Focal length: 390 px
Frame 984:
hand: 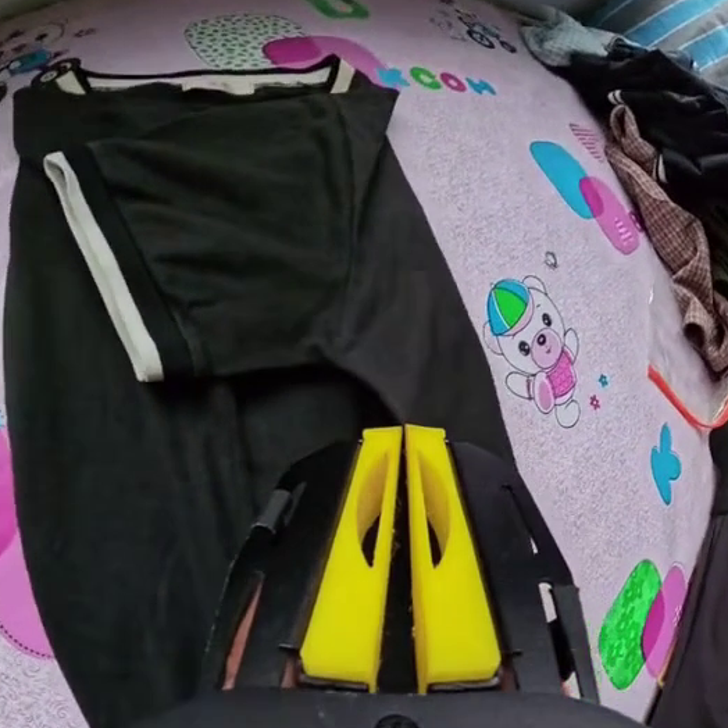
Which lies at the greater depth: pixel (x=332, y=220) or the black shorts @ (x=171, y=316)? Pixel (x=332, y=220) is further.
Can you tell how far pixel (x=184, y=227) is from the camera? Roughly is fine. Roughly 24 cm.
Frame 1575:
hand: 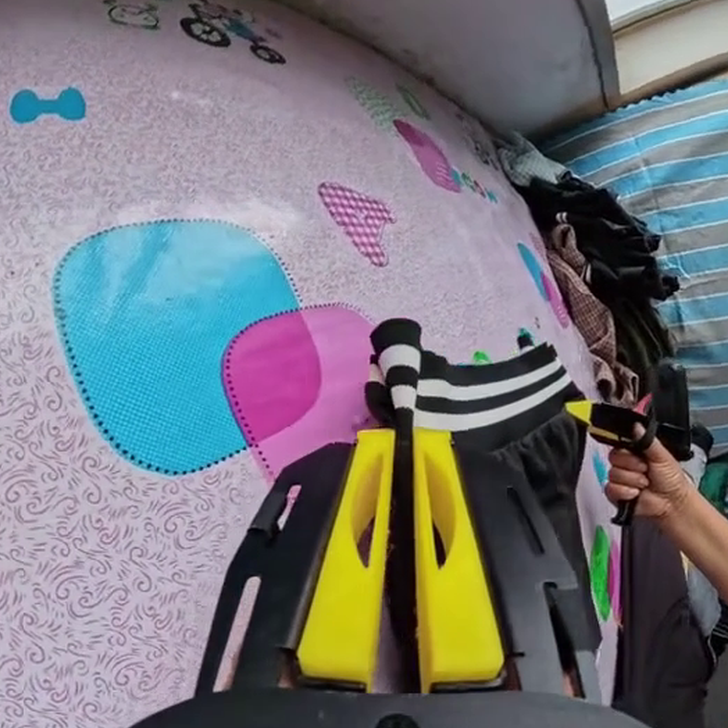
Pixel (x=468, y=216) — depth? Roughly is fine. Close to 61 cm.
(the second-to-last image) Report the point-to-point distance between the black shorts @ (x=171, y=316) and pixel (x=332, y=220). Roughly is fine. That's roughly 13 cm.
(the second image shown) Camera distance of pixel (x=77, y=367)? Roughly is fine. 15 cm, roughly.
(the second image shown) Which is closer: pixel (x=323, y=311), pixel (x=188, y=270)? It's pixel (x=188, y=270).
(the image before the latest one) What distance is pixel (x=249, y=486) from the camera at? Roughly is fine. Somewhere near 22 cm.
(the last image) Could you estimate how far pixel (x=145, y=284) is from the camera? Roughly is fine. Around 19 cm.
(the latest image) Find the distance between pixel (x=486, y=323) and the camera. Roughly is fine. Close to 49 cm.
